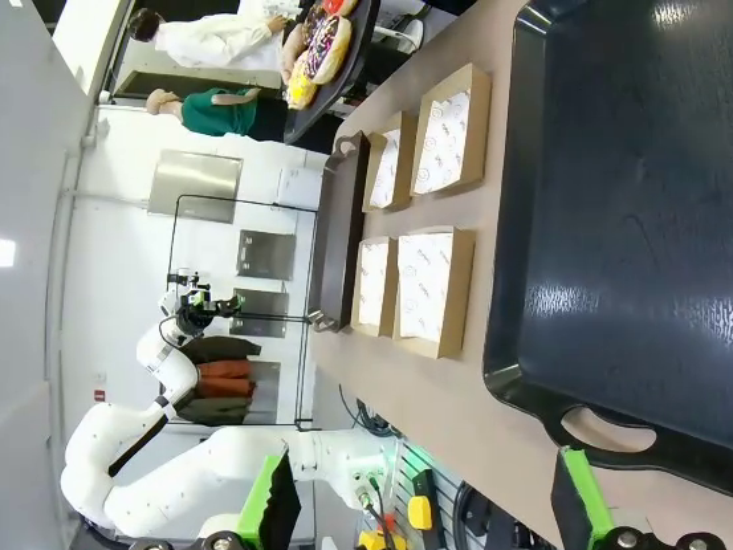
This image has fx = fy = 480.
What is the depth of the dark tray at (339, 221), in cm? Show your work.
True span ~ 40.3 cm
Edges: (329, 329), (348, 137)
Span in the image = sqrt((348 - 329)**2 + (329 - 137)**2) = 193 px
Distance = focal length * true span / span in the image = 480 * 40.3 / 193 = 100.2 cm
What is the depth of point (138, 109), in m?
3.349
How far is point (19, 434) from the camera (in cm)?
256.5
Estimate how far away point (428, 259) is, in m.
0.570
